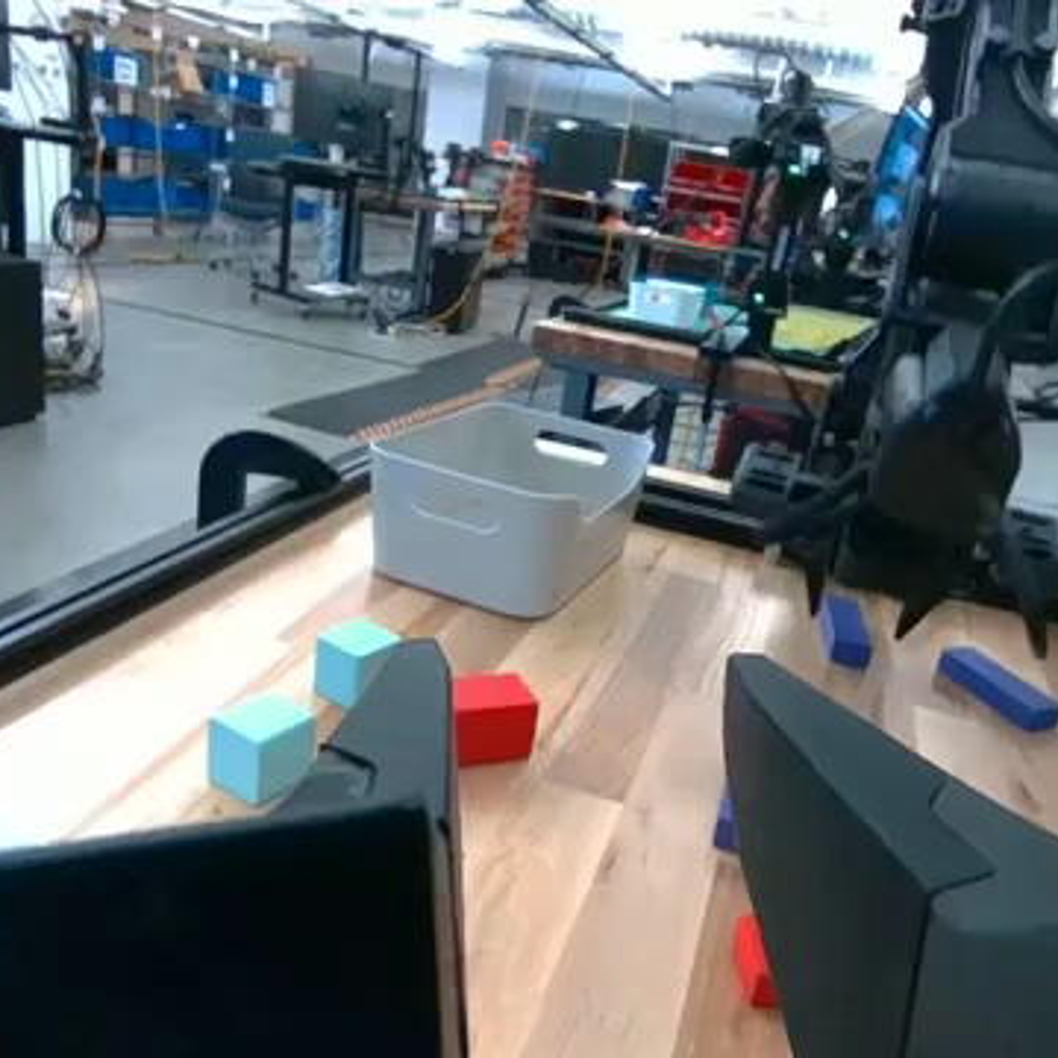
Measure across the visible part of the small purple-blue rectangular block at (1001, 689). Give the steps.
Actual span ≈ 7.6 cm
Edge pixels: (943, 651), (1053, 724)
Span in the image = sqrt((1053 - 943)^2 + (724 - 651)^2) = 132 px
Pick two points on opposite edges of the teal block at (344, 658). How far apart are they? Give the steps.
Actual span ≈ 4.1 cm
Edge pixels: (319, 695), (370, 623)
Span in the image = sqrt((370 - 319)^2 + (695 - 623)^2) = 88 px
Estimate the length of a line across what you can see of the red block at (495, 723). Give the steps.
Actual span ≈ 3.8 cm
Edge pixels: (493, 677), (498, 762)
Span in the image = sqrt((498 - 493)^2 + (762 - 677)^2) = 85 px
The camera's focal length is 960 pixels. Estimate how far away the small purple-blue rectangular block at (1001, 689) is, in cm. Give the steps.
Depth = focal length * actual span / span in the image = 960 * 7.6 / 132 = 55.3 cm
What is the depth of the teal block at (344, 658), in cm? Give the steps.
Depth = focal length * actual span / span in the image = 960 * 4.1 / 88 = 44.7 cm
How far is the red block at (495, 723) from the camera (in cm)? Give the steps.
Depth = focal length * actual span / span in the image = 960 * 3.8 / 85 = 42.9 cm
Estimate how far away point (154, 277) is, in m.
5.087
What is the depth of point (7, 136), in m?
3.157
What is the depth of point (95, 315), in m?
4.069
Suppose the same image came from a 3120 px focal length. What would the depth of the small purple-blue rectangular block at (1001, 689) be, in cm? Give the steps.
Depth = focal length * actual span / span in the image = 3120 * 7.6 / 132 = 179.6 cm
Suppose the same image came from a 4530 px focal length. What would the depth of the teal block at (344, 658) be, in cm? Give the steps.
Depth = focal length * actual span / span in the image = 4530 * 4.1 / 88 = 211.1 cm
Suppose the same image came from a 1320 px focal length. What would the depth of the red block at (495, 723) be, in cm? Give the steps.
Depth = focal length * actual span / span in the image = 1320 * 3.8 / 85 = 59.0 cm
